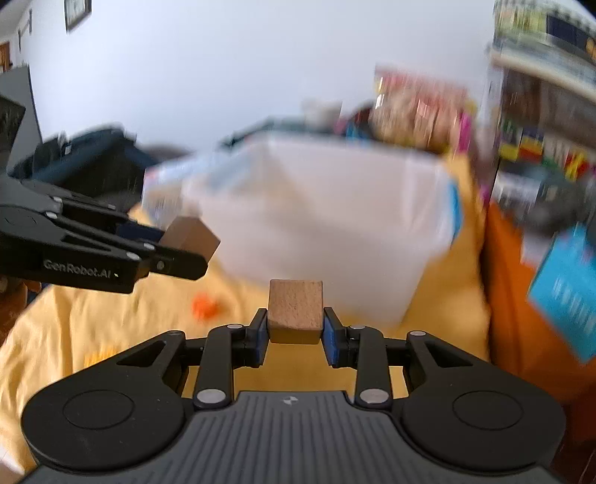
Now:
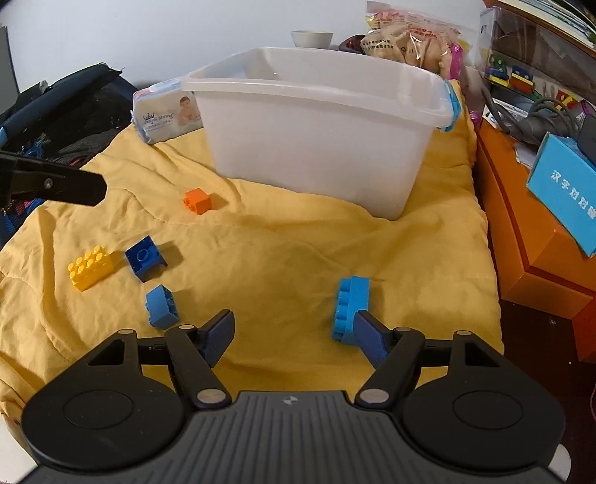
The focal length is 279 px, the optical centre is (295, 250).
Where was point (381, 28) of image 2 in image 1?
[390, 96]
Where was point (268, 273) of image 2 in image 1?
[267, 389]
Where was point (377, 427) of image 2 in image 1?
on the gripper
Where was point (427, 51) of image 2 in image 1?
[435, 122]
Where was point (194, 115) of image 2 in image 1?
hidden
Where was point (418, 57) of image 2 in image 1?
[427, 129]
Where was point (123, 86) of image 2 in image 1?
[136, 153]
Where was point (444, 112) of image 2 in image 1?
[443, 237]
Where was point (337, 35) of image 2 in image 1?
[346, 102]
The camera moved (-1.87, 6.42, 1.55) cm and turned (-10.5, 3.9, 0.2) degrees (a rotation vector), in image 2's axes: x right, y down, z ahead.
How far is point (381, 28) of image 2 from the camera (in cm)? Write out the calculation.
Match in image 1: (390, 96)
Lens distortion: too large to triangulate
Estimated depth ≈ 44.6 cm
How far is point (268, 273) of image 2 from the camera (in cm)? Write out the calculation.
Match in image 1: (267, 389)
Lens distortion: too large to triangulate
Estimated depth ≈ 23.4 cm
